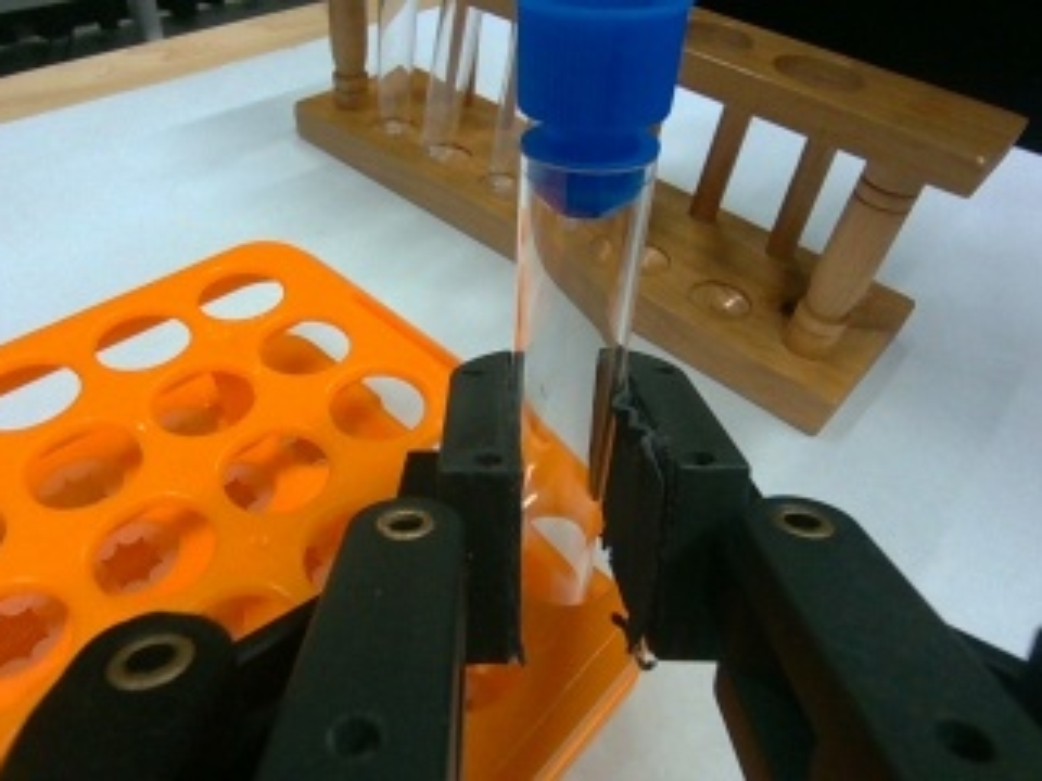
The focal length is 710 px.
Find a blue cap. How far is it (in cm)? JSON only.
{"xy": [597, 43], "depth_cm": 5.7}
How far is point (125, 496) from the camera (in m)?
0.114
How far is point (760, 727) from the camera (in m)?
0.065
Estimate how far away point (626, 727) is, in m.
0.142
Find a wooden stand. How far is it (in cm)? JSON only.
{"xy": [776, 314], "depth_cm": 21.8}
